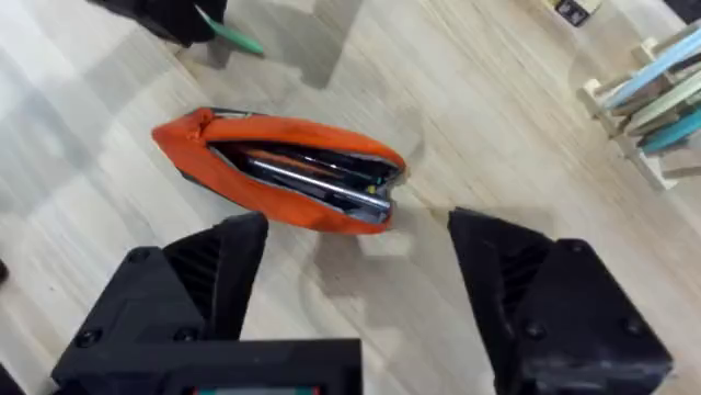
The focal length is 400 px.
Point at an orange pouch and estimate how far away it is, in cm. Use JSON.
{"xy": [266, 159], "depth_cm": 37.2}
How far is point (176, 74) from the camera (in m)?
0.428
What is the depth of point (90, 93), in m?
0.434
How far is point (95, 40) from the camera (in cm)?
43.5
